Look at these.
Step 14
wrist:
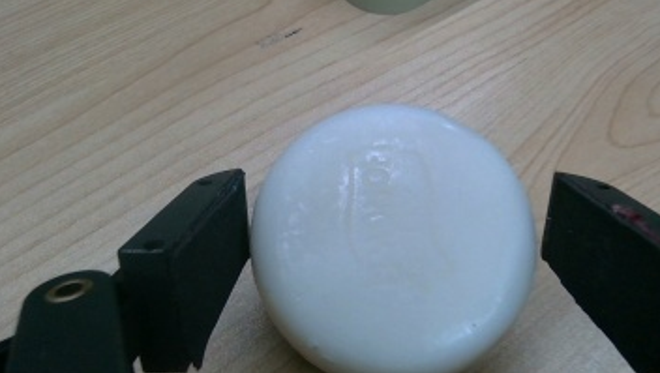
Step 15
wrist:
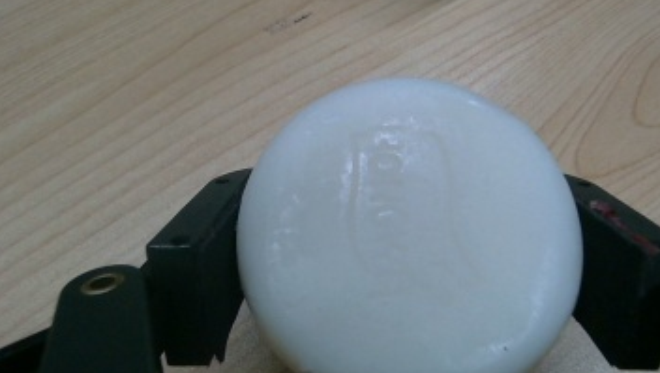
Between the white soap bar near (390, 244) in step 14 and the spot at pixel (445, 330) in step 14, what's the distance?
18 mm.

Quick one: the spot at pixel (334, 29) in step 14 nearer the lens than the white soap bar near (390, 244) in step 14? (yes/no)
No.

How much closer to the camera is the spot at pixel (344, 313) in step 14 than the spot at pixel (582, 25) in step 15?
69 mm.

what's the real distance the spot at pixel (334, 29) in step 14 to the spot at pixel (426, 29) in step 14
36 mm.

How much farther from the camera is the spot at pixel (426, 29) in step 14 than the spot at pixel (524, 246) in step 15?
90 mm.

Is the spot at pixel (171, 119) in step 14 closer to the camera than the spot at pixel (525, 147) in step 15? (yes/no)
No.

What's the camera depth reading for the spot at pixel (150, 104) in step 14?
148 mm.

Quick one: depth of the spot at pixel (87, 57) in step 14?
158 mm.

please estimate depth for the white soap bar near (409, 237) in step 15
68 mm.

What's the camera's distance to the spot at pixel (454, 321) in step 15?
64 mm.

